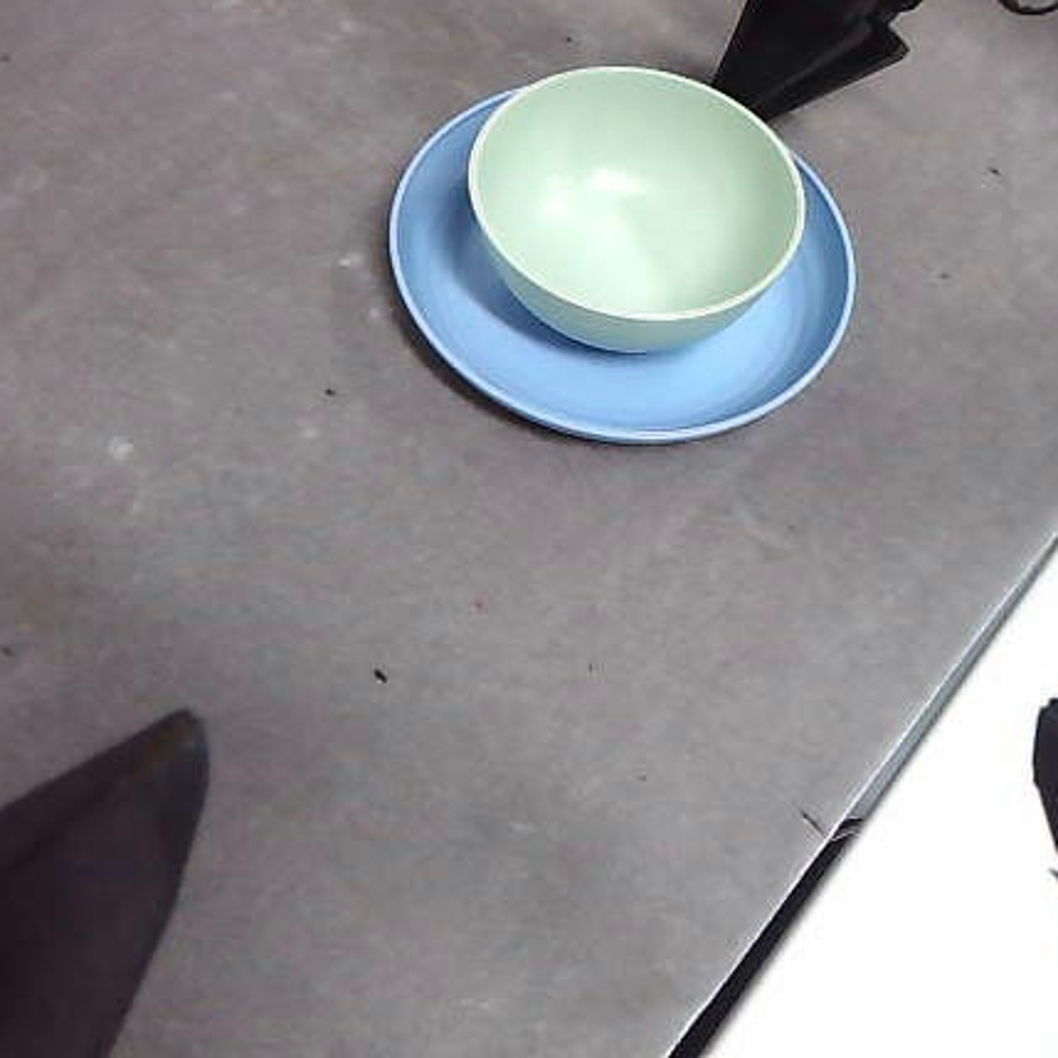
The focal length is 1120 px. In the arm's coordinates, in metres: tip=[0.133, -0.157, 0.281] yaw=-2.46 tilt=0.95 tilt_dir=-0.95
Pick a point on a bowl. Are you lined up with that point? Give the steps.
Bowl: pixel (630, 205)
Where the gripper would land if it went straight down: (555, 1051)
Offset right in the image: about 0.023 m
Offset up in the image: about 0.343 m
Image right, in the arm's axes = (cos(yaw), sin(yaw)) = (cos(-2.46), sin(-2.46)) = (-0.777, -0.630)
Image up, in the arm's axes = (-sin(yaw), cos(yaw)) = (0.630, -0.777)
Move = offset right * image right + offset up * image up = 0.023 * (-0.777, -0.630) + 0.343 * (0.630, -0.777) = (0.198, -0.281) m
New position = tip + move = (0.133, -0.157) + (0.198, -0.281) = (0.331, -0.438) m
Distance to move = sqrt(0.198^2 + (-0.281)^2) = 0.344 m
Lined up (within 0.02 m)? 0.344 >= 0.02, so no
